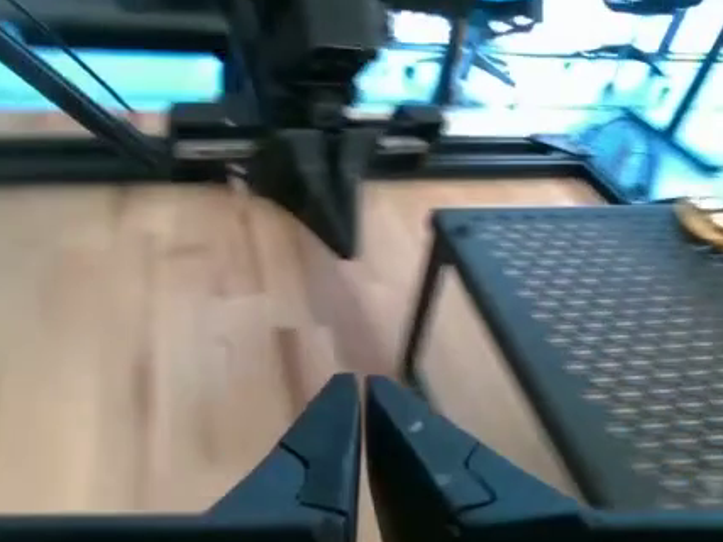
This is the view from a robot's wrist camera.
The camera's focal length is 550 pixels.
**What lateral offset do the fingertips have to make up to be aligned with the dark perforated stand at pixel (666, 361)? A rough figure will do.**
Close to 6in right.

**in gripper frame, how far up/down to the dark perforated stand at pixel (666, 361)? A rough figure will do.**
You'd move 2in down.

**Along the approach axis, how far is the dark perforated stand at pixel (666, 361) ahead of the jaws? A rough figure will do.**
5in or so.

